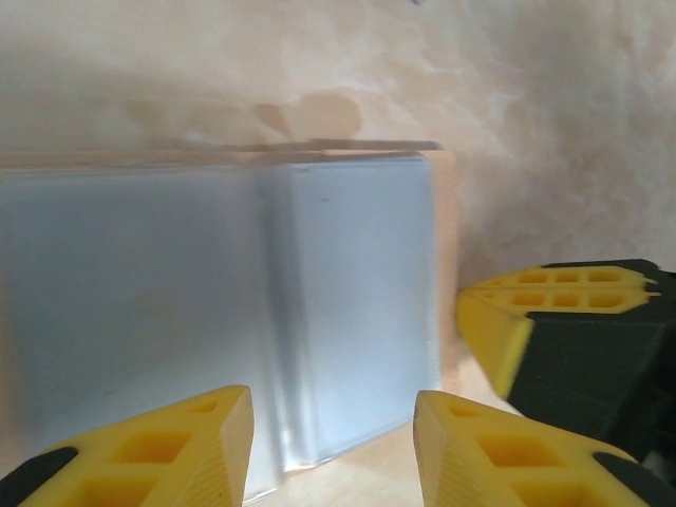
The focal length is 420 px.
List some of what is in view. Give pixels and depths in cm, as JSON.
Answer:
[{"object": "blue-grey cards", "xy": [348, 286], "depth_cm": 13.5}]

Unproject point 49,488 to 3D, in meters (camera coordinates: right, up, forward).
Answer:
(-0.037, -0.031, 0.054)

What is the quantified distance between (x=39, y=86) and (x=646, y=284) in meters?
0.19

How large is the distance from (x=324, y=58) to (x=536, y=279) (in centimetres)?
11.6

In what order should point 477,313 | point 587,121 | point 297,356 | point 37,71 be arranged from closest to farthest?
point 37,71 → point 297,356 → point 477,313 → point 587,121

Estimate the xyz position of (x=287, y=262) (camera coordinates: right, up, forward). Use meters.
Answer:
(-0.013, -0.002, 0.124)

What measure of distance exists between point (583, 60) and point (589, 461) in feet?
0.74

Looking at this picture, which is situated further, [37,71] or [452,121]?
[452,121]

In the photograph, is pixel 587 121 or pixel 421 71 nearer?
pixel 421 71

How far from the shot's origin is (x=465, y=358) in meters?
0.18

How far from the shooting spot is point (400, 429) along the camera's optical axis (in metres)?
0.16

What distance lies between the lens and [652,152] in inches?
10.22

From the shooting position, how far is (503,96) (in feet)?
0.60

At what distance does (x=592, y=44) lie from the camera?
219mm

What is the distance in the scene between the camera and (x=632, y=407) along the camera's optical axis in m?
0.13

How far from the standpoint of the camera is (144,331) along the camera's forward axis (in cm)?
10.7

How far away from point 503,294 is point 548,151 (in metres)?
0.09

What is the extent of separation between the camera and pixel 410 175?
14.6cm
